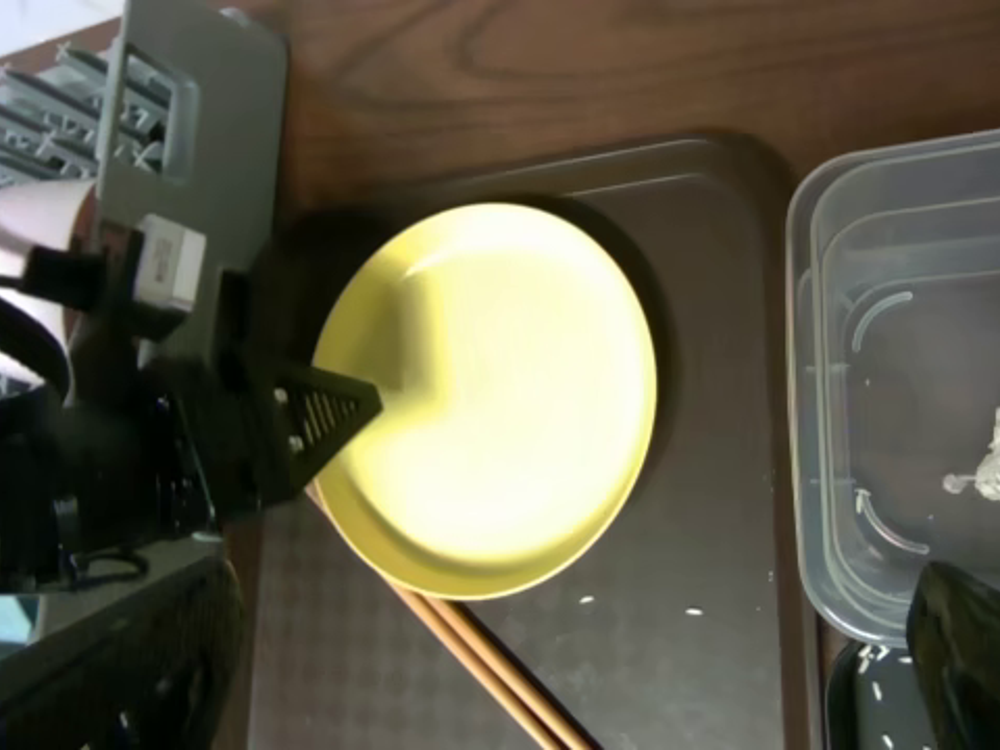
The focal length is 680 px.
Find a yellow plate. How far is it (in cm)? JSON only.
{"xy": [486, 321], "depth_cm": 33.8}
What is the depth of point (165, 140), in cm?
35.8
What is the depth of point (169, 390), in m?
0.24
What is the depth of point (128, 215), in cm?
33.2
